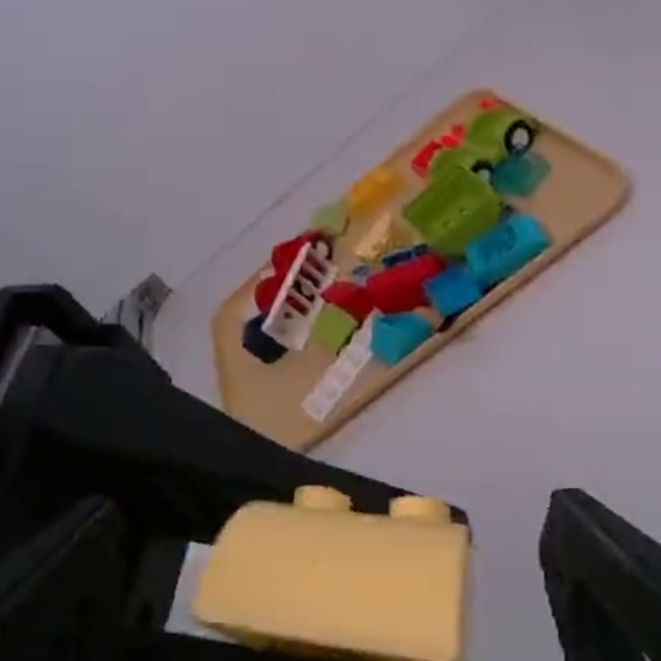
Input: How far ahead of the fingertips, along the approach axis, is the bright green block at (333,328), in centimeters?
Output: 38.8 centimeters
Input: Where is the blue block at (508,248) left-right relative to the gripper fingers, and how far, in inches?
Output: 4.9 inches right
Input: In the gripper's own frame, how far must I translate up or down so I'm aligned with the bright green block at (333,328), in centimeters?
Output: 17.9 centimeters down
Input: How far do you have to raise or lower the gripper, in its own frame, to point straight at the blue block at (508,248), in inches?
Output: 3.6 inches down
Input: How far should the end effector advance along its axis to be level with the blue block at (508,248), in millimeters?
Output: 348 millimeters
